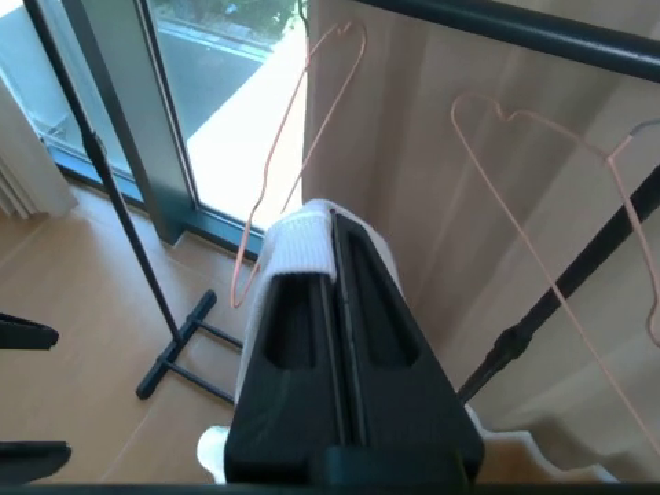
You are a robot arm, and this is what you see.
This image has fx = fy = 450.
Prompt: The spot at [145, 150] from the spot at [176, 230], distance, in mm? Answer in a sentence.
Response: The direct distance between the spot at [145, 150] and the spot at [176, 230] works out to 401 mm.

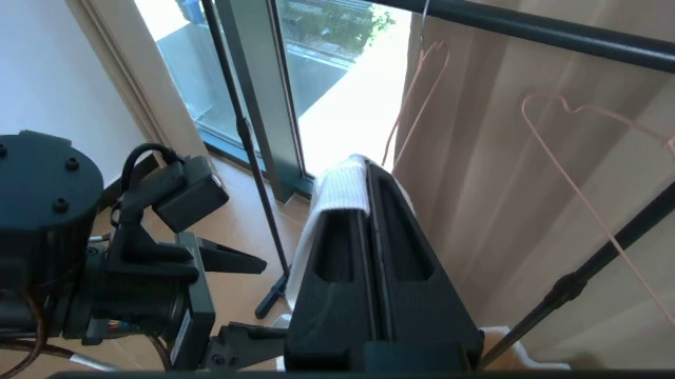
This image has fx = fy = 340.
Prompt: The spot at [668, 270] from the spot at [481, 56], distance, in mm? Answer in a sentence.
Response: The direct distance between the spot at [668, 270] and the spot at [481, 56] works out to 577 mm.

